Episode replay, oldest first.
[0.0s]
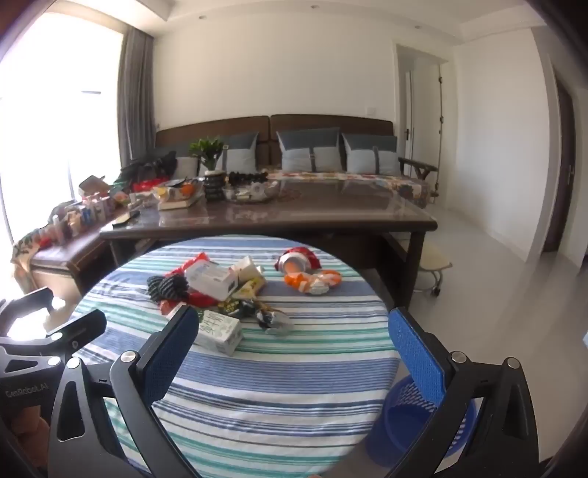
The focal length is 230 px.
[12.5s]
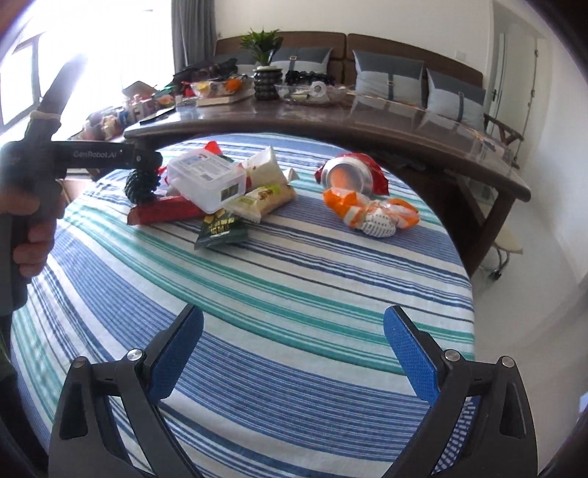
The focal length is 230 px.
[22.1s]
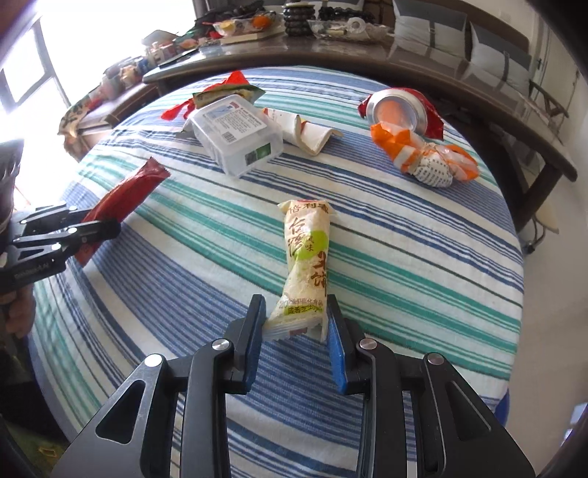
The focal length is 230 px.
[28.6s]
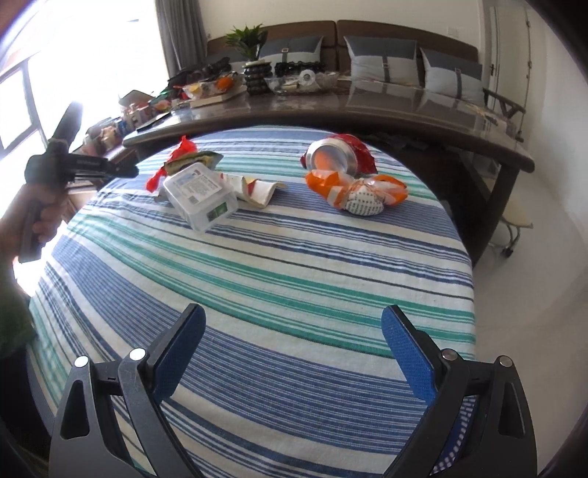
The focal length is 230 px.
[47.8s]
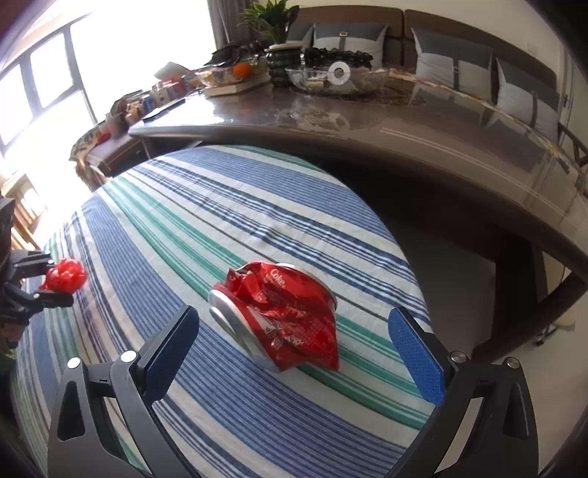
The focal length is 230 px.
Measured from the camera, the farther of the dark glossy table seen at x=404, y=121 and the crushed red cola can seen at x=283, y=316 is the dark glossy table.
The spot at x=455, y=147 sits 10 in from the camera.
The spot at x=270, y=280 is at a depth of 5 in.
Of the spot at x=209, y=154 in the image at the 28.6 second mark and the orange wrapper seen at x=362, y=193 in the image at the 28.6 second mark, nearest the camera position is the orange wrapper seen at x=362, y=193 in the image at the 28.6 second mark.
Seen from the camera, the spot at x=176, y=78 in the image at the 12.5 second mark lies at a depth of 55 in.
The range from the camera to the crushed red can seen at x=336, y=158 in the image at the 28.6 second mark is 10 in.
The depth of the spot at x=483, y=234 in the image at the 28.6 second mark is 20 in.
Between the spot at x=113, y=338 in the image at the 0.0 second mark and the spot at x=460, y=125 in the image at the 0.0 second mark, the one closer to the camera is the spot at x=113, y=338 in the image at the 0.0 second mark.
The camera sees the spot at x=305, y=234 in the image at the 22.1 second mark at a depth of 5 in.
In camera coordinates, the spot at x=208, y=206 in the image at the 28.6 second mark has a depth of 9 in.
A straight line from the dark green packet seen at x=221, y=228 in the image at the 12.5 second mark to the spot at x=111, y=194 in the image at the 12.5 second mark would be 11 in long.
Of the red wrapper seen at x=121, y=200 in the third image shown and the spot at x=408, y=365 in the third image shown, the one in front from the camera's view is the spot at x=408, y=365 in the third image shown.
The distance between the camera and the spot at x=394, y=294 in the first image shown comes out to 36 in.
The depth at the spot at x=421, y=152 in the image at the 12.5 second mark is 16 in.
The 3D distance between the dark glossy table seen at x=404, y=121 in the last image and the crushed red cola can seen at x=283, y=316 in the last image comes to 15 in.
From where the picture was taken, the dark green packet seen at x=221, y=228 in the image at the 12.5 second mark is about 9 in away.
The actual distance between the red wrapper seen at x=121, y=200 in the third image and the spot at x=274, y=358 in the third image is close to 7 in.
